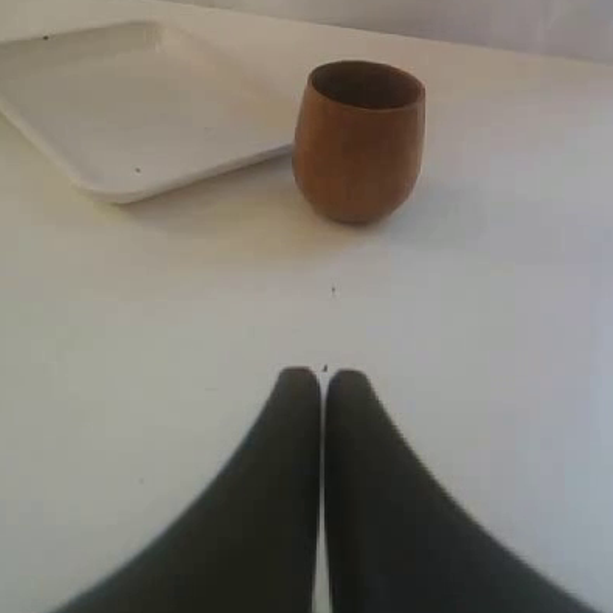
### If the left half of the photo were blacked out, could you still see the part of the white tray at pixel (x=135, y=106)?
no

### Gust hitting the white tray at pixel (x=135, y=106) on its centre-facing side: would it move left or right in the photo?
left

